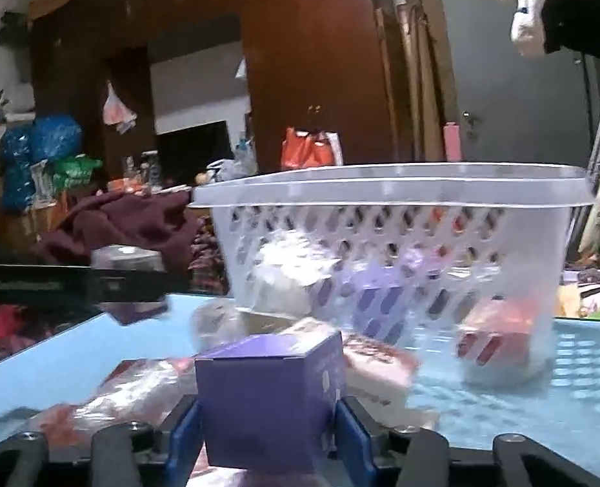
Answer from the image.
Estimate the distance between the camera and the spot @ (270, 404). 5 in.
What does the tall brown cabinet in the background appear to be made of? It appears to be wood.
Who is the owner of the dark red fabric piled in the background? The photo does not show who owns the fabric.
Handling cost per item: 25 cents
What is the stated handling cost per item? 25 cents
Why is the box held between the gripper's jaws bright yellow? The box held between the jaws is purple, not yellow.
